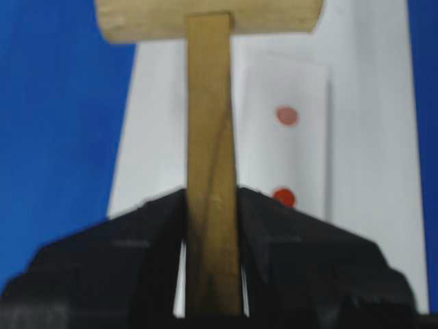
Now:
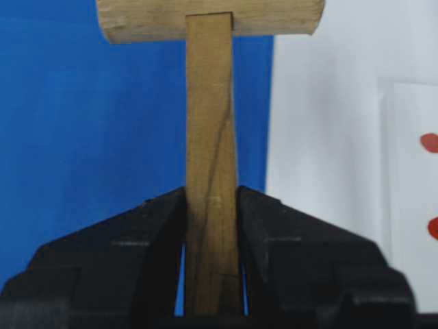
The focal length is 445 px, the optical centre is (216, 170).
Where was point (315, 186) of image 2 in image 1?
[175, 156]
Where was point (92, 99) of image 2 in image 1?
out of view
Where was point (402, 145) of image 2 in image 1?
[261, 122]
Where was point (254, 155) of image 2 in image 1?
[116, 120]
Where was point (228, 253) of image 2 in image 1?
moved
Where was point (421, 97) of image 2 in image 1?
[285, 76]
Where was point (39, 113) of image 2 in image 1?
out of view
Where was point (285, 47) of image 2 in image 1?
hidden
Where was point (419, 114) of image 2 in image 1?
[281, 92]
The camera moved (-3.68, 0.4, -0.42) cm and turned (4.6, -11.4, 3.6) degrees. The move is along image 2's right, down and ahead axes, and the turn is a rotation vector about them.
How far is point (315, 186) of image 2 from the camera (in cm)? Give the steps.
In image 1: (175, 156)
Lens distortion: small
With the camera's turn undone = (175, 156) rotated by (-4.6, 11.4, -3.6) degrees = (264, 192)
Parallax in x = 264 - 315 = -51 px
Pixels from centre = 264 - 216 = 48 px
Depth = (focal length × move right - pixels from centre × move ahead) / parallax = (445 × (-3.68) - 48 × (-0.42)) / (-51) = (-1637.6 - (-20.16)) / (-51) = -1617.44 / (-51) = 31.7 cm
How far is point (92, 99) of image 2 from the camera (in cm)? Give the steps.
In image 1: out of view, so can't triangulate
Depth by eye ≈ 35.0 cm
